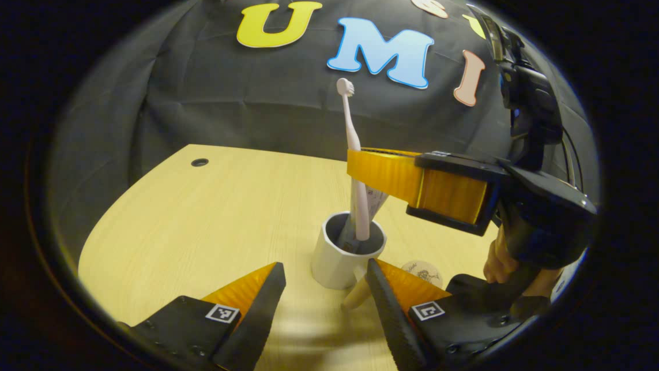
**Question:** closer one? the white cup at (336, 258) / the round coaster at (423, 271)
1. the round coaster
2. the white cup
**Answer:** 2

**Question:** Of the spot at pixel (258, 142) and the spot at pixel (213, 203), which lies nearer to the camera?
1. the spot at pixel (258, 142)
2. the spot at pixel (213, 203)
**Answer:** 2

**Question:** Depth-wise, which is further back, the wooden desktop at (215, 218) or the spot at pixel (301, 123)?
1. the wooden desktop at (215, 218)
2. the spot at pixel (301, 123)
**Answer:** 2

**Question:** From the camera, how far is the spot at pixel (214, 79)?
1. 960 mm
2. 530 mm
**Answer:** 2

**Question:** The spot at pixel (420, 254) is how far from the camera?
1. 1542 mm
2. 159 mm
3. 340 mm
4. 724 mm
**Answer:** 3

